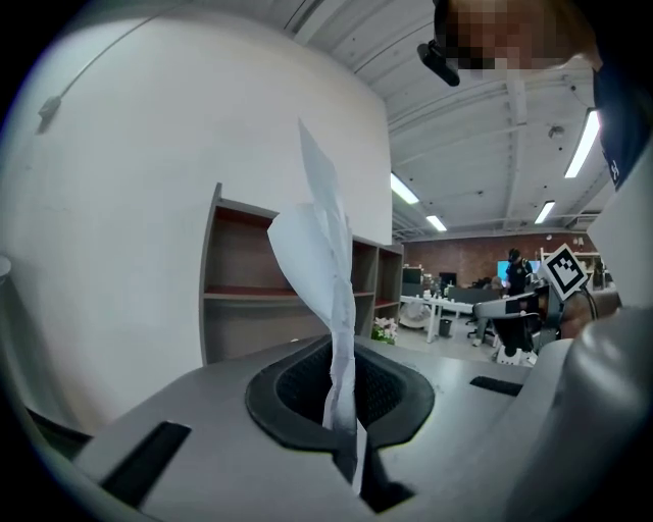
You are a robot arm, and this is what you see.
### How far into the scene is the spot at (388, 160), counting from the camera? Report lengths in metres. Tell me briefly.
Depth: 1.021 m.

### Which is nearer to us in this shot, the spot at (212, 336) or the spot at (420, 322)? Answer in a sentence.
It's the spot at (212, 336).

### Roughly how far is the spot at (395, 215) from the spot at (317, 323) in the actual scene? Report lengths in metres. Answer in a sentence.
I get 4.190 m.

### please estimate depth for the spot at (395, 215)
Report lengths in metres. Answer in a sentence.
It's roughly 4.048 m from the lens.

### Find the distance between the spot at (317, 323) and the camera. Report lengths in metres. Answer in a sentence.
Its depth is about 0.629 m.

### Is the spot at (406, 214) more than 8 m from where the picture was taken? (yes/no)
No

